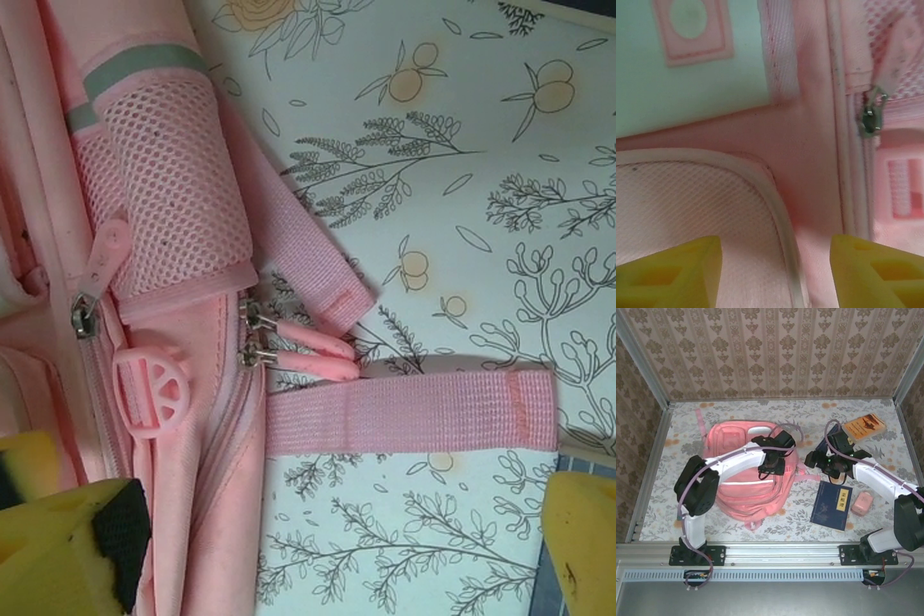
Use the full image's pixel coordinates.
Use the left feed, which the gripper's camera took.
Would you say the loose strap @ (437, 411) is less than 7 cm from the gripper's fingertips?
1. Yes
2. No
2
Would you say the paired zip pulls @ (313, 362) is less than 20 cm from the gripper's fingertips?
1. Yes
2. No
1
